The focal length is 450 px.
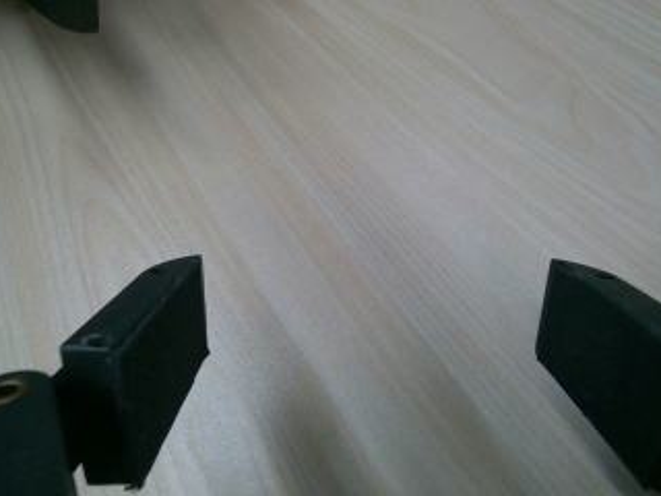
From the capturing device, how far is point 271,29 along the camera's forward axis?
0.696 ft

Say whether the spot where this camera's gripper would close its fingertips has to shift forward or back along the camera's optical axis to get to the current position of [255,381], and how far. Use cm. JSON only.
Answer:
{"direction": "forward", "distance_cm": 1.8}

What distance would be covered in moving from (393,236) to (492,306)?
0.038m

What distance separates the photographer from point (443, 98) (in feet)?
0.594

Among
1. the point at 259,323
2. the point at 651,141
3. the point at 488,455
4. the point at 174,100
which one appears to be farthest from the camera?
the point at 174,100

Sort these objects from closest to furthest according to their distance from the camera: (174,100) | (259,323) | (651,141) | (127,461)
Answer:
1. (127,461)
2. (259,323)
3. (651,141)
4. (174,100)

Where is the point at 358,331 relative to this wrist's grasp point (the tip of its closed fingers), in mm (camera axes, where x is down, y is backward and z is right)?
(17, -23, 0)

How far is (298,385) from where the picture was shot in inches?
5.08

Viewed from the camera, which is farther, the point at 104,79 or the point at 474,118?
the point at 104,79

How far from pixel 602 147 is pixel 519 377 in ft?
0.306

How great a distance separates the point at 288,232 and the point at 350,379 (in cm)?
5.4

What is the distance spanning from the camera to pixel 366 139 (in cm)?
17.3

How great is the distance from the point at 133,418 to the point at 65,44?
22.5cm

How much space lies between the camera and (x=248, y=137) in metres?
0.179

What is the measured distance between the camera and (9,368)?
0.138m

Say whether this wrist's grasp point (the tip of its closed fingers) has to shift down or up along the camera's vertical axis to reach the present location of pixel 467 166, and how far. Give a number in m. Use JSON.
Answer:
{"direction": "up", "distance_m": 0.038}

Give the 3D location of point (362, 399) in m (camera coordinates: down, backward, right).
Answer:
(0.043, -0.126, 0.009)

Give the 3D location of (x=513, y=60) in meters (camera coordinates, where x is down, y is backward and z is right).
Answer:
(-0.079, -0.189, 0.077)

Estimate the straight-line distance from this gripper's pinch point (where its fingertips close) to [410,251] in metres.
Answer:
0.041

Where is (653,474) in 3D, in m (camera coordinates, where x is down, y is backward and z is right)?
(0.035, -0.069, 0.050)

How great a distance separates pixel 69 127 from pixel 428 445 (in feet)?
0.616

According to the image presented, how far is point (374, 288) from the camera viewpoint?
0.467 ft

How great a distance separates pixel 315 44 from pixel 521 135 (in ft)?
0.329

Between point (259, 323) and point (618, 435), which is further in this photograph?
point (259, 323)

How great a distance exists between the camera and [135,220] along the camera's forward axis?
16.3 centimetres

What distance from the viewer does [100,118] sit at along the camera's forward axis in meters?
0.192
